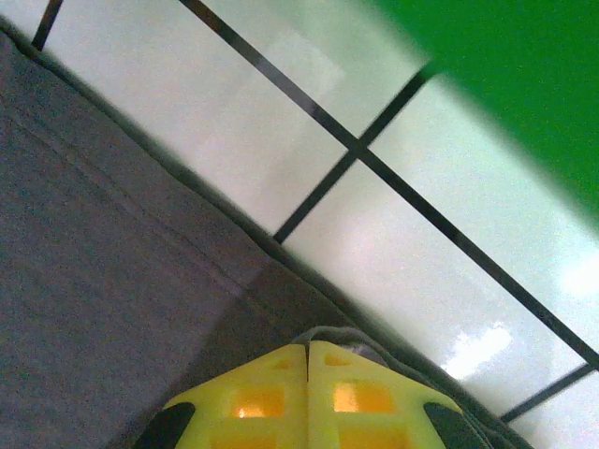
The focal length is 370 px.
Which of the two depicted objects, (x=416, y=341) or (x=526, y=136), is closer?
(x=526, y=136)

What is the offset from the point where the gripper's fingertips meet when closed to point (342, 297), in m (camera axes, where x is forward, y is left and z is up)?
(0.032, -0.012, 0.011)

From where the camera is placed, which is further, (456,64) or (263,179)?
(263,179)

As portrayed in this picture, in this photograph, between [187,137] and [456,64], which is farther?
[187,137]

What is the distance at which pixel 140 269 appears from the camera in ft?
0.411

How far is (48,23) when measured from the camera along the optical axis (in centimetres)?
11.6

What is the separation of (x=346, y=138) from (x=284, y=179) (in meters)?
0.023

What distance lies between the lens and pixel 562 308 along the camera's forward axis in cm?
11.1

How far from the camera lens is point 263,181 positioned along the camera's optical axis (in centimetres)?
11.8

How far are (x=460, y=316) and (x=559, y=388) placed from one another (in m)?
0.041

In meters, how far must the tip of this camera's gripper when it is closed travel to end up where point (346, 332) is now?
0.026

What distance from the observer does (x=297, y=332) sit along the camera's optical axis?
0.401ft

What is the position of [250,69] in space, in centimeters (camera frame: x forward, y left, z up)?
(10.9, 1.4, 4.7)

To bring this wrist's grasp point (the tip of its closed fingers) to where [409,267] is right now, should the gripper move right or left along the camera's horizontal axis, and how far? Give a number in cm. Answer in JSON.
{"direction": "right", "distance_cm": 3.3}

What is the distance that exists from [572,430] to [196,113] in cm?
16.2

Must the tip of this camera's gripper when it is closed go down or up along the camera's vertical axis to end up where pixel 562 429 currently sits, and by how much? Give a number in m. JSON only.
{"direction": "down", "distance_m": 0.033}

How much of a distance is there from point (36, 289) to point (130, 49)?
3.52 inches

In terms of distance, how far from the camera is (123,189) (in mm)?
121

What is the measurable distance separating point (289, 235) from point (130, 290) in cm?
5.8

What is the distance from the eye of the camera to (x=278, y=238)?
12.3 cm

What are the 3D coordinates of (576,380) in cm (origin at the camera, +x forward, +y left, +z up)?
(11.7, -8.9, -4.9)

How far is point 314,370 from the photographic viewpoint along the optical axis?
2.92 inches

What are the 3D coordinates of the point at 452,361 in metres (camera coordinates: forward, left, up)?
(0.124, -0.052, -0.045)

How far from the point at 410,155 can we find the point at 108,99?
9.8 cm

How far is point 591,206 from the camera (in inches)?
3.99
